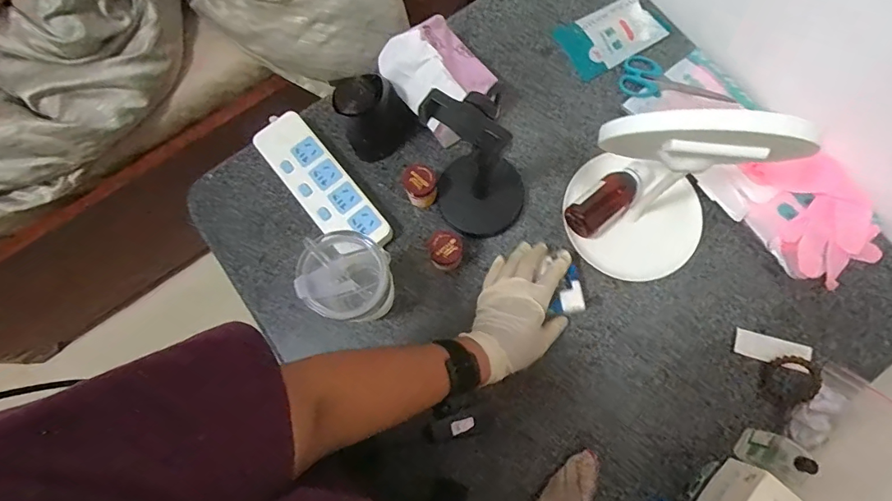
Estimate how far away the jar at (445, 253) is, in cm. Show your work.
Opposite edges: (446, 229), (446, 271)
True size parallel to the image plane ≈ 5.1 cm
Size in the image = 271 − 229 = 42 px
Focal length ≈ 470 px
Depth = focal length × true size ÷ size in the image = 470 × 5.1 ÷ 42 = 57.1 cm
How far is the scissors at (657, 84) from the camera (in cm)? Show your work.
Opposite edges: (618, 79), (743, 106)
True size parallel to the image plane ≈ 17.7 cm
Size in the image = √((743 − 618)² + (106 − 79)²) = 128 px
Depth = focal length × true size ÷ size in the image = 470 × 17.7 ÷ 128 = 65.0 cm
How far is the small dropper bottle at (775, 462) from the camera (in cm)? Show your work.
Opposite edges: (740, 435), (813, 476)
True size parallel to the image plane ≈ 8.7 cm
Size in the image = √((813 − 740)² + (476 − 435)²) = 84 px
Depth = focal length × true size ÷ size in the image = 470 × 8.7 ÷ 84 = 48.7 cm
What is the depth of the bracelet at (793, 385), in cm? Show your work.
Opposite edges: (758, 381), (822, 381)
True size parallel to the image plane ≈ 7.3 cm
Size in the image = 822 − 758 = 64 px
Depth = focal length × true size ÷ size in the image = 470 × 7.3 ÷ 64 = 53.6 cm
